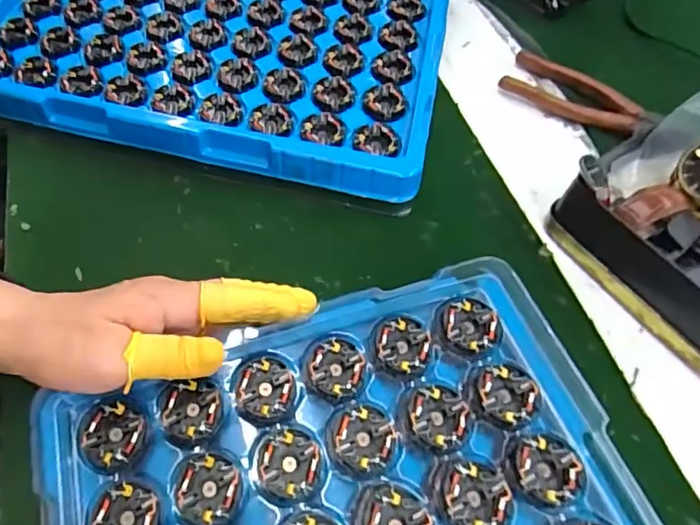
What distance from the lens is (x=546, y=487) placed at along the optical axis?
283mm

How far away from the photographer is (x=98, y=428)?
259 mm

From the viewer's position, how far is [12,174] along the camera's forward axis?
0.35 meters

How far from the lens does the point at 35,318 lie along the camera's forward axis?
24.0 centimetres

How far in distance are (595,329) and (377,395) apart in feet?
0.51

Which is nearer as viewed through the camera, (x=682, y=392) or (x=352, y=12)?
(x=682, y=392)

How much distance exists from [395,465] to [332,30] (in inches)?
12.90

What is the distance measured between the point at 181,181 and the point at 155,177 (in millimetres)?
20

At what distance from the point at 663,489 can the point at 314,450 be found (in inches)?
7.35

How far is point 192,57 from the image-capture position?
390 millimetres

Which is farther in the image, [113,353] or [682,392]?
[682,392]

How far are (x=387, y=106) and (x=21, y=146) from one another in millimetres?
280

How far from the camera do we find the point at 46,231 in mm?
340

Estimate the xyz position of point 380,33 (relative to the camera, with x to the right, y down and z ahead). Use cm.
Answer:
(2.3, -18.9, 42.9)

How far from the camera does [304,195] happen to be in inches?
14.83

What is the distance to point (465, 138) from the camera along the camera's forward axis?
16.61 inches

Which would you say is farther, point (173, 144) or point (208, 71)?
point (208, 71)

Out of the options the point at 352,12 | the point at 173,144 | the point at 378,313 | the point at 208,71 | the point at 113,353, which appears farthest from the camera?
the point at 352,12

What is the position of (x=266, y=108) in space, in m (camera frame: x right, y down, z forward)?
(-0.063, -0.114, 0.375)

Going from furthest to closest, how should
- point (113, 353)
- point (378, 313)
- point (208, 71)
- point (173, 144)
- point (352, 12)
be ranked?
1. point (352, 12)
2. point (208, 71)
3. point (173, 144)
4. point (378, 313)
5. point (113, 353)

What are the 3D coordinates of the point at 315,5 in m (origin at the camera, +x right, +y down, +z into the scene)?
(-0.031, -0.222, 0.440)

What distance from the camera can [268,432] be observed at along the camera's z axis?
0.28 meters

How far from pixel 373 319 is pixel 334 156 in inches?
4.31
